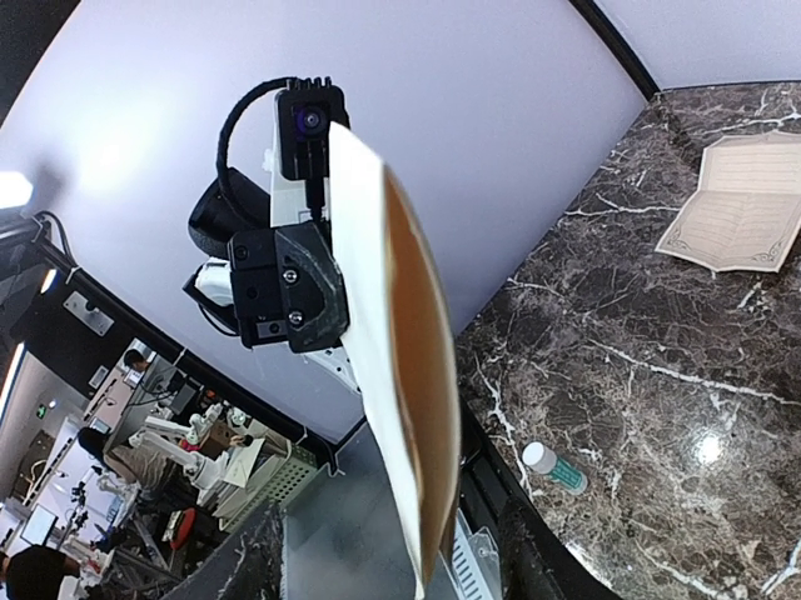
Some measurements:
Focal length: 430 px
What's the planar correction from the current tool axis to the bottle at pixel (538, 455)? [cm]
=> right: 13.0 cm / down: 18.3 cm
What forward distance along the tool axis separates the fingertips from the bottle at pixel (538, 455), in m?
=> about 0.190 m
